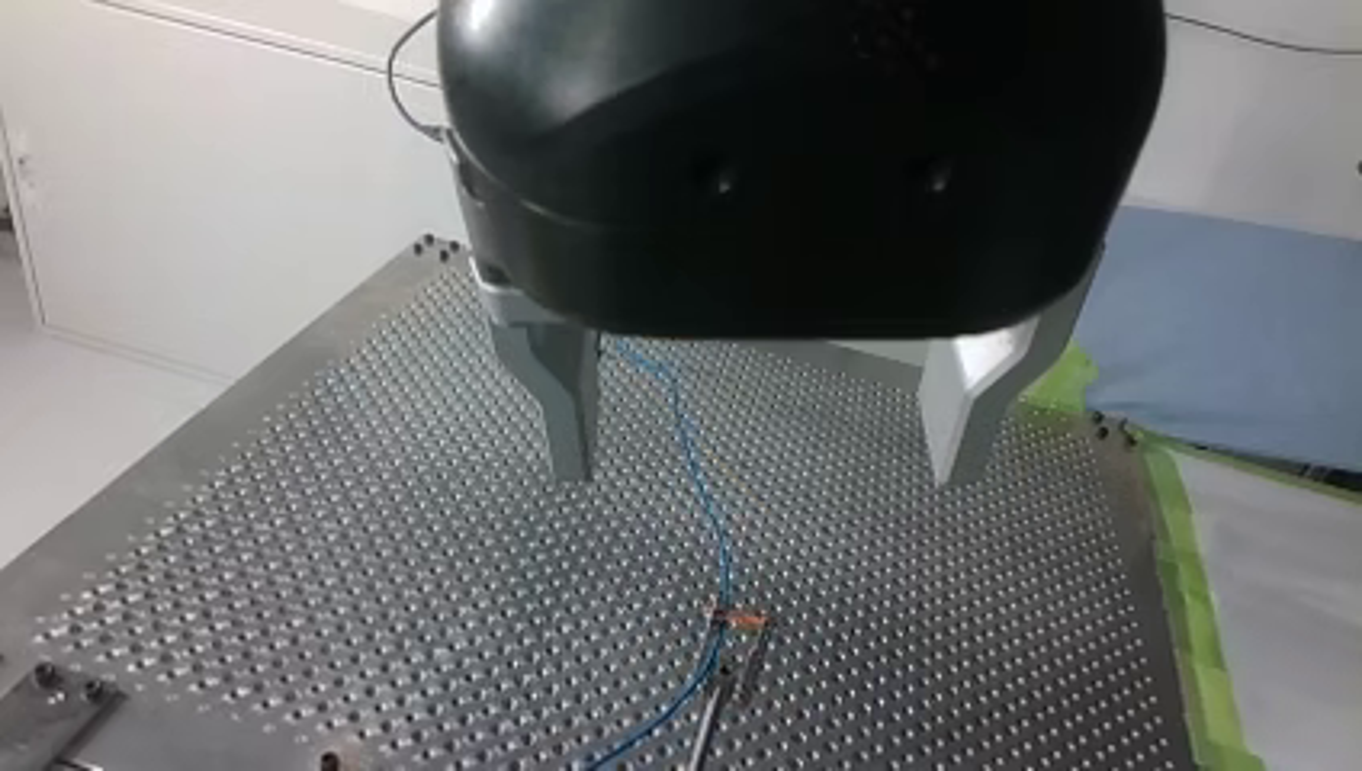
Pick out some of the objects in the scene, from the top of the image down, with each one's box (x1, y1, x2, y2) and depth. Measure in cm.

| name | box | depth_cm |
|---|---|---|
| white cabinet | [3, 0, 463, 376] | 173.1 |
| blue cloth | [1076, 209, 1362, 469] | 121.2 |
| blue cable | [588, 341, 732, 771] | 89.4 |

